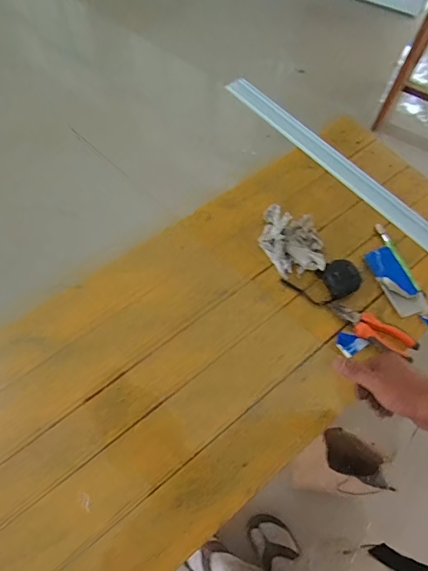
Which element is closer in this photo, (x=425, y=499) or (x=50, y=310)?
(x=50, y=310)

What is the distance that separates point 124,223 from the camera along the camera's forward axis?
254.1 cm

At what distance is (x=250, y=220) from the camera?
2.718 feet

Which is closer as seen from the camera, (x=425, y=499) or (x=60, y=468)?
(x=60, y=468)

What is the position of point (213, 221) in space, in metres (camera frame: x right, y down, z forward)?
(-0.001, -0.127, 0.814)

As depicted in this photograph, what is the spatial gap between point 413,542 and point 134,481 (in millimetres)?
822

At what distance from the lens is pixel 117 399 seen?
0.65 m

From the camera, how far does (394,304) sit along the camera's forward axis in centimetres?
77.0

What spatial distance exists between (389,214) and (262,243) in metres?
0.30

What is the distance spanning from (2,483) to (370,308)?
68.1 cm

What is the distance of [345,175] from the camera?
91.2cm

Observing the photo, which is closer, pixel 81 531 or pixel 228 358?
pixel 81 531

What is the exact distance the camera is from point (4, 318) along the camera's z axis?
2227 mm

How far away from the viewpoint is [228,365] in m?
0.68

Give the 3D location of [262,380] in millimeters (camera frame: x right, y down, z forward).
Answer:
(80, 158, 677)

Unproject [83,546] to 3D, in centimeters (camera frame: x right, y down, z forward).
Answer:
(-18.3, 36.5, 56.9)

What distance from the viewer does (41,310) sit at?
0.75 m

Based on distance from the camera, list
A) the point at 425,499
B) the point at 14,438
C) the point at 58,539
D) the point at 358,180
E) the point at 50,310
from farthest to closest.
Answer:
the point at 425,499
the point at 358,180
the point at 50,310
the point at 14,438
the point at 58,539

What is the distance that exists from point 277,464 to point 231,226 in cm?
44.0

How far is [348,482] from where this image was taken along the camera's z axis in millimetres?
1111

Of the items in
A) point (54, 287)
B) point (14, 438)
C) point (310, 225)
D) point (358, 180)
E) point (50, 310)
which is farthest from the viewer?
point (54, 287)

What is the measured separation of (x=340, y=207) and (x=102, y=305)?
52.7cm

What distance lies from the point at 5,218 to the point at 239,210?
179.2 centimetres
